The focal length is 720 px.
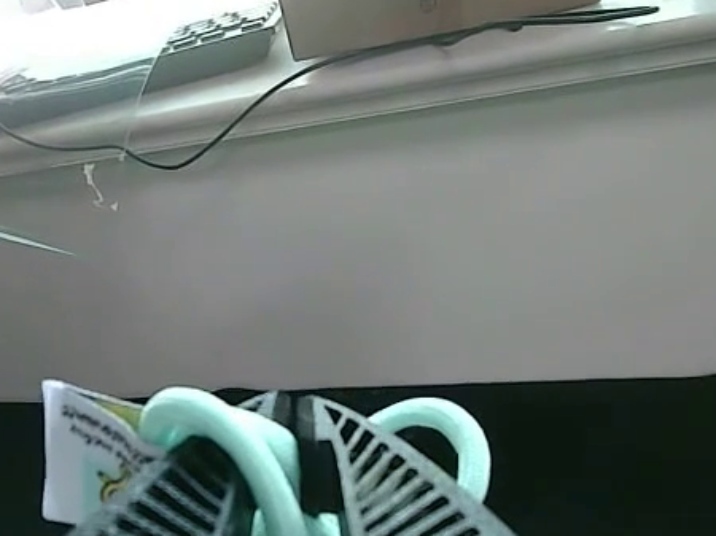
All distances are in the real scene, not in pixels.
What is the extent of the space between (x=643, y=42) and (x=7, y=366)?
1.740ft

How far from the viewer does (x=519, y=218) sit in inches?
16.16

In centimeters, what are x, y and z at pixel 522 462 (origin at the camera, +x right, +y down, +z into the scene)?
(11.6, 13.7, 50.2)

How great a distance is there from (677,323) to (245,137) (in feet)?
0.905

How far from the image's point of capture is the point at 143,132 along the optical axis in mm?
412

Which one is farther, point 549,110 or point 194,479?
point 549,110

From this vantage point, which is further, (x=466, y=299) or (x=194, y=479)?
(x=466, y=299)

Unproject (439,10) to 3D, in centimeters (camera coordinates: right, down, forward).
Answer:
(4.1, -12.8, 36.6)

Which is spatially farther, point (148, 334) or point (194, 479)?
point (148, 334)

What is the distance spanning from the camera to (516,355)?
47.3cm

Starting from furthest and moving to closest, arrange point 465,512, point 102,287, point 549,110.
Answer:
point 102,287 > point 549,110 > point 465,512

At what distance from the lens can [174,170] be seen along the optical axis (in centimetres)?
42.9

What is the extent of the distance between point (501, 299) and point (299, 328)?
0.463ft

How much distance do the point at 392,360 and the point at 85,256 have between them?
22.3cm

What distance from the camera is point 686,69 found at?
0.345 m

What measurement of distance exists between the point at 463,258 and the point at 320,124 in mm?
118

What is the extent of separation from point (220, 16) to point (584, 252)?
0.265 metres

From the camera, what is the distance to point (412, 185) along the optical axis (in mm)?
409

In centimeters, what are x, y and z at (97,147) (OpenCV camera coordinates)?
(-15.2, -7.1, 42.4)

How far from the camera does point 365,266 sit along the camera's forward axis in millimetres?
452

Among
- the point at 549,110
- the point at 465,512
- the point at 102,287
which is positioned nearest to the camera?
the point at 465,512

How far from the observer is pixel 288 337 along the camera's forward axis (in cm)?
50.5

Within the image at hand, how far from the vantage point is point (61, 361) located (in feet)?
1.888
